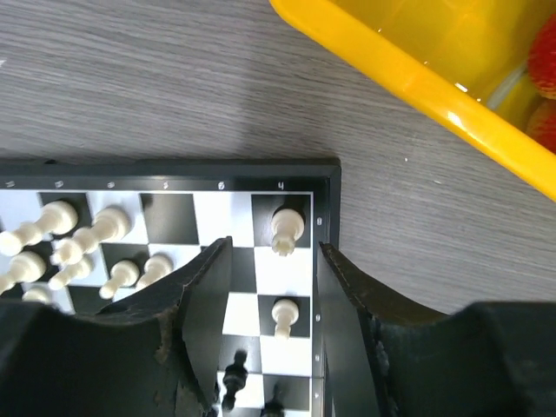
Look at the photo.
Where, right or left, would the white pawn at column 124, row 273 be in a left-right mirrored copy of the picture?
right
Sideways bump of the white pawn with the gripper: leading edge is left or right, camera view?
left
